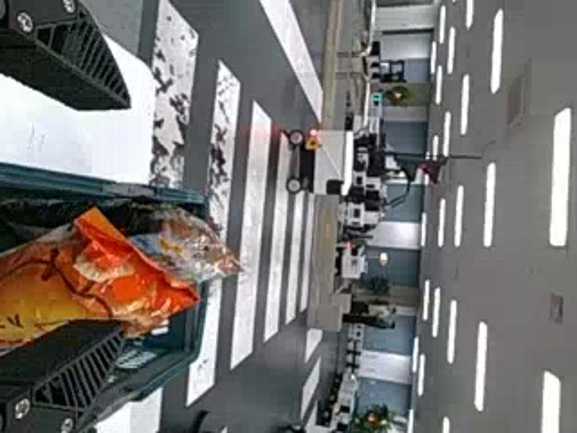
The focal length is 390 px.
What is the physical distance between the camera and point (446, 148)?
403.13 inches

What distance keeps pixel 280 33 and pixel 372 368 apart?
13.19m

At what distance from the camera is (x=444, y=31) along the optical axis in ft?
39.10

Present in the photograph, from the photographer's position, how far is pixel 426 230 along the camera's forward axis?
13536 millimetres

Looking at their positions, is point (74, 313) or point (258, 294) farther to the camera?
point (258, 294)

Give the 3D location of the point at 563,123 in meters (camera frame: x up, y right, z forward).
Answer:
(0.865, 2.546, 3.702)

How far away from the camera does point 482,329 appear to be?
5929 mm

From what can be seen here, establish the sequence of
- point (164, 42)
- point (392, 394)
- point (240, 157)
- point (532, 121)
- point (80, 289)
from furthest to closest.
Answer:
point (392, 394)
point (532, 121)
point (240, 157)
point (164, 42)
point (80, 289)

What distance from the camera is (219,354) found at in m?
2.94

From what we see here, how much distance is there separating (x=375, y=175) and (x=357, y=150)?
1.40 m

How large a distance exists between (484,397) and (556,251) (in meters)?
2.94

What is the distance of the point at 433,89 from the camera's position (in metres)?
13.85

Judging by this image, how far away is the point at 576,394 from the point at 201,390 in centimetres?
292.9

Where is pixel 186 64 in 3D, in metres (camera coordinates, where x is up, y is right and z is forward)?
(0.862, -0.577, 2.173)

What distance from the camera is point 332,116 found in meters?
6.76

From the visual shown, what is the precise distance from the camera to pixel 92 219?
0.23 metres

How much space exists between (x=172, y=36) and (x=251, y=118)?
1.30 meters

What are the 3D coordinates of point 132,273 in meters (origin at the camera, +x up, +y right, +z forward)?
(-0.041, -0.112, 0.276)

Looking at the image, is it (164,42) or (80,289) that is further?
(164,42)

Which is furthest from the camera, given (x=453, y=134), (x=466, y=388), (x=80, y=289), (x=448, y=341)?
(x=453, y=134)

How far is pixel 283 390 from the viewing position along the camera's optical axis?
5262mm

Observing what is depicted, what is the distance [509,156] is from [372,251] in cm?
994.0

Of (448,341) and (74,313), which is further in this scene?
(448,341)
